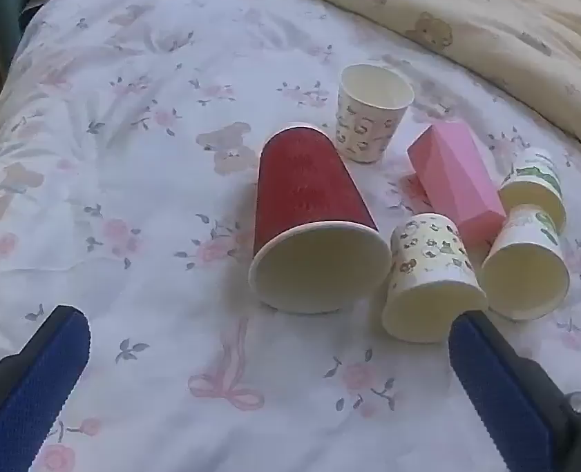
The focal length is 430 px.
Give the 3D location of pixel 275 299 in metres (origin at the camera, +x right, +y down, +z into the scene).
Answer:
(-0.010, 0.041, 0.273)

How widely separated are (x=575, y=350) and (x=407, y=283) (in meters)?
0.18

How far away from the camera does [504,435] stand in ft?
0.25

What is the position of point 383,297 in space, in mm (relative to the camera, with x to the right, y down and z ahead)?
(67, 45, 303)

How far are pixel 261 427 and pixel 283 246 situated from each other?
0.11 metres

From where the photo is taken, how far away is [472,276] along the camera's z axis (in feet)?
0.82

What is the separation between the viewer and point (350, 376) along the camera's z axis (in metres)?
0.27

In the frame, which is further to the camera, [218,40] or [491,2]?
[491,2]

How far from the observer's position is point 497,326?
0.29m

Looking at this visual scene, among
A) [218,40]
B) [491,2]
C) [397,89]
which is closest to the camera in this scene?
[397,89]

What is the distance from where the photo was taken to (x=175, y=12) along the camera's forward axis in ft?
1.64

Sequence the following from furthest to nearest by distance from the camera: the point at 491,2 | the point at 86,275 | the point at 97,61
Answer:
the point at 491,2
the point at 97,61
the point at 86,275

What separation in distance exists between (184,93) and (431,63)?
322 mm

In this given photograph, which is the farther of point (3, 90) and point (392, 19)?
point (392, 19)

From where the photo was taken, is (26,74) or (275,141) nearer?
(275,141)

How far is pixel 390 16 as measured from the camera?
527 mm

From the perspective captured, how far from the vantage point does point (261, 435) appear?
9.09 inches

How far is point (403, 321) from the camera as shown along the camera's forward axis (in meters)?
0.27

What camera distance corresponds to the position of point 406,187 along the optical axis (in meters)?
0.38

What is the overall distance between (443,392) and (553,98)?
39.0cm

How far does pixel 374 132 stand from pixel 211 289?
19.4cm

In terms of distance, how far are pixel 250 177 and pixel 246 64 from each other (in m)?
0.18

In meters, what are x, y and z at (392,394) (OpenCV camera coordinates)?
(0.067, 0.105, 0.262)
